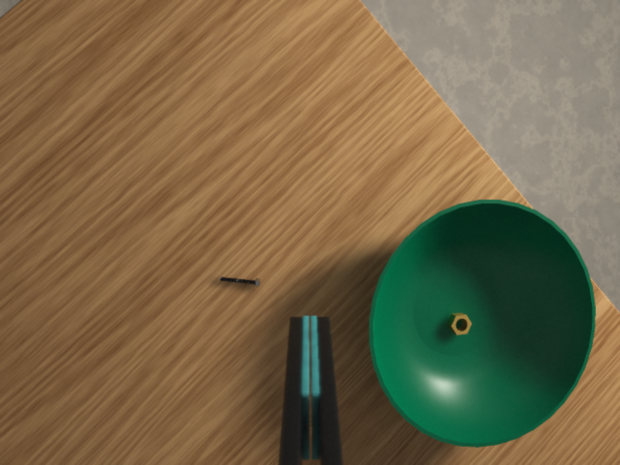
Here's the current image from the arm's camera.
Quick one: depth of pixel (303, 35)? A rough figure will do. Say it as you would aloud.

thirty-five centimetres

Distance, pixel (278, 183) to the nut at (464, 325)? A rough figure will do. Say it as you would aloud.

twenty centimetres

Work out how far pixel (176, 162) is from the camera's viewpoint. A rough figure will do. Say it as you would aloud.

thirty-three centimetres

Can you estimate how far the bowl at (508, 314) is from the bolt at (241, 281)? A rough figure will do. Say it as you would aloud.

twenty-three centimetres

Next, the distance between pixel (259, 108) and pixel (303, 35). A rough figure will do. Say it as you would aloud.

seven centimetres

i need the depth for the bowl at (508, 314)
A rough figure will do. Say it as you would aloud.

thirty-nine centimetres

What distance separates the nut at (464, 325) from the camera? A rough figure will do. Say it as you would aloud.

thirty-eight centimetres

